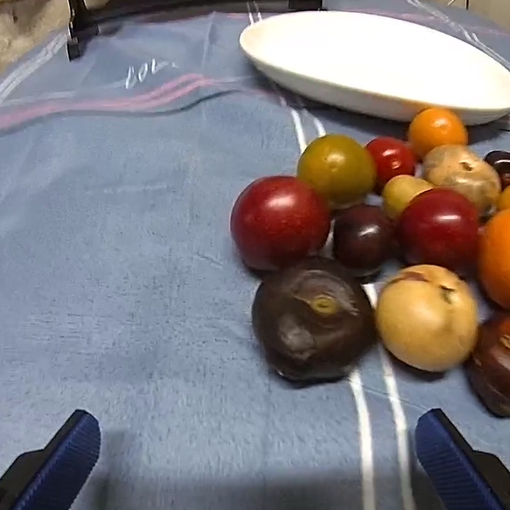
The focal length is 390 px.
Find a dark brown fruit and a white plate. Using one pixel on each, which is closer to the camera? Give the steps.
Dark brown fruit: pixel (313, 320), depth ≈ 12.7 cm
White plate: pixel (359, 62), depth ≈ 30.8 cm
Depths: 12.7 < 30.8
Closer: dark brown fruit
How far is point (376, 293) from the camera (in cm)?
16.0
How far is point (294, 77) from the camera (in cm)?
22.9
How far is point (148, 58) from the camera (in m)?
0.342
